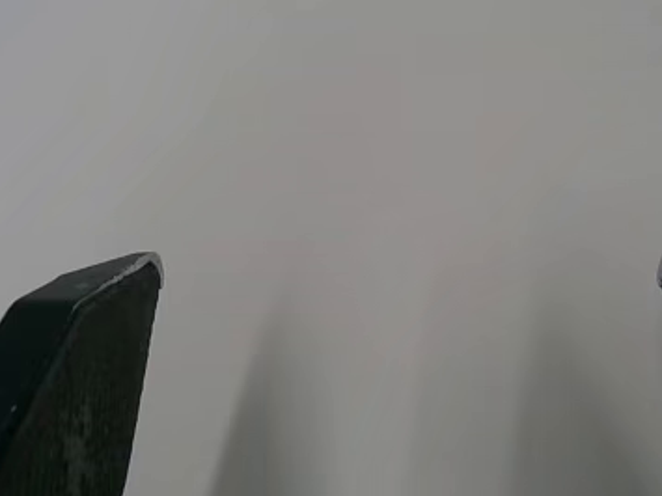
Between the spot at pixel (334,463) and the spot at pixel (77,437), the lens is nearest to the spot at pixel (77,437).
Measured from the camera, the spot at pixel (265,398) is 133 millimetres away.
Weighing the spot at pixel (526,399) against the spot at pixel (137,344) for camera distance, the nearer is the spot at pixel (137,344).
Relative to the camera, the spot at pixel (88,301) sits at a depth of 77 millimetres.
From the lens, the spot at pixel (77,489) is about 72 millimetres away.
